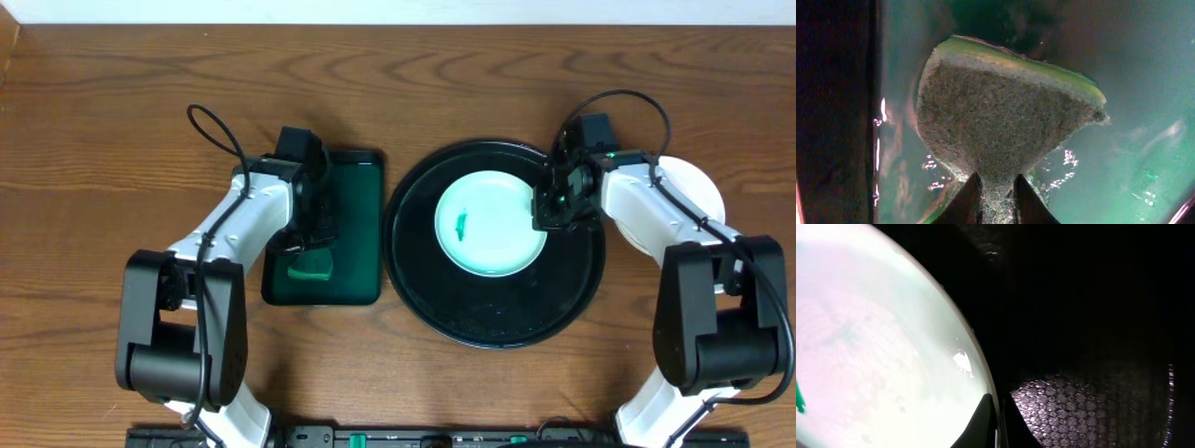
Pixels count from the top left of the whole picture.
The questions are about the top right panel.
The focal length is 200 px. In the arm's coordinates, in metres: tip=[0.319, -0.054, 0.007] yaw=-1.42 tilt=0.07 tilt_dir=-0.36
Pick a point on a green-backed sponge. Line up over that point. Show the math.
Green-backed sponge: at (1002, 118)
Going straight down, the gripper lands at: (994, 184)
Gap right in the picture ≈ 0.002 m
Gap up in the picture ≈ 0.038 m
Picture right, in the arm's axes = (cos(yaw), sin(yaw)) = (cos(-1.42), sin(-1.42)) = (0.150, -0.989)
Picture up, in the arm's axes = (-sin(yaw), cos(yaw)) = (0.989, 0.150)
Move = gap right × picture right + gap up × picture up = 0.002 × (0.150, -0.989) + 0.038 × (0.989, 0.150) = (0.038, 0.004) m
New position = tip + move = (0.319, -0.054) + (0.038, 0.004) = (0.357, -0.050) m
Distance to move = √(0.038² + 0.004²) = 0.038 m
Lined up to begin with (within 0.02 m)? 0.038 ≥ 0.02, so no
